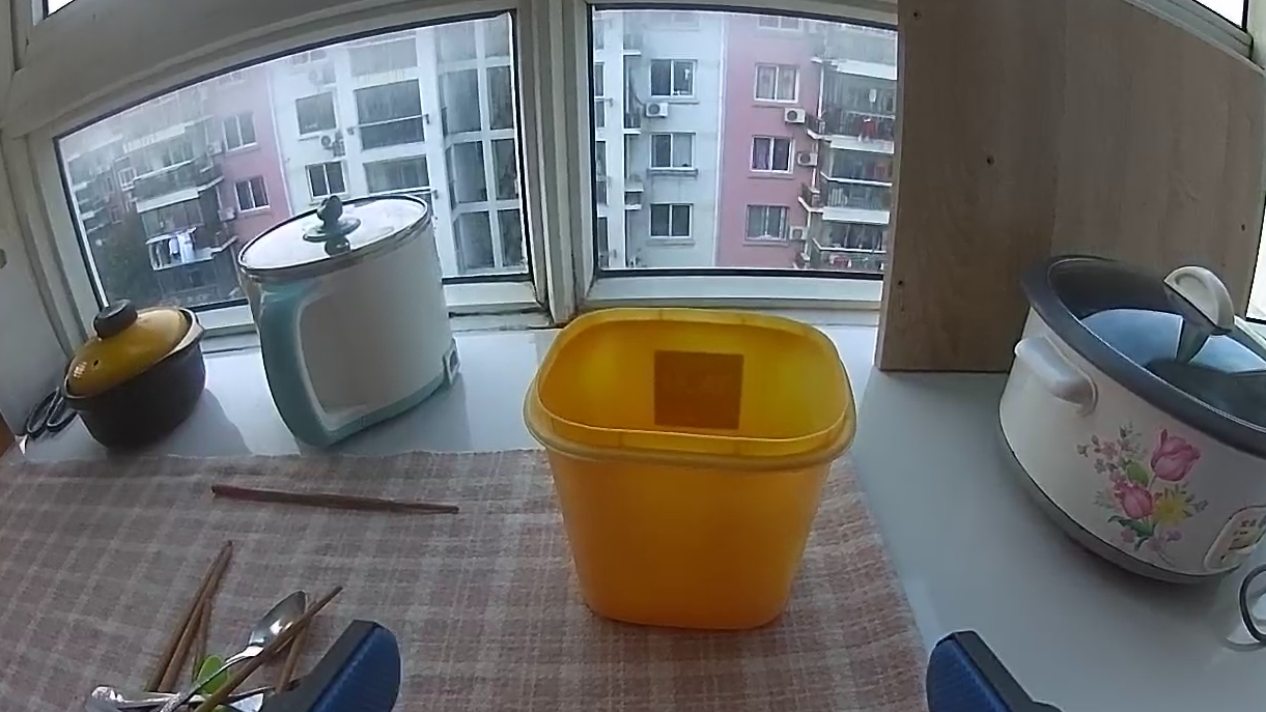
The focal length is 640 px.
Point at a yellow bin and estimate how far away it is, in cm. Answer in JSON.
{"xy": [693, 468], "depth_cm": 25.1}
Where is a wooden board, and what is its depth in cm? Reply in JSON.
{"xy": [1069, 178], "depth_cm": 47.6}
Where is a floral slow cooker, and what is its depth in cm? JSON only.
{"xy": [1162, 437], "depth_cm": 28.9}
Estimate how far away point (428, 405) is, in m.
0.52
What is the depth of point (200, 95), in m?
0.48
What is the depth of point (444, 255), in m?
0.64
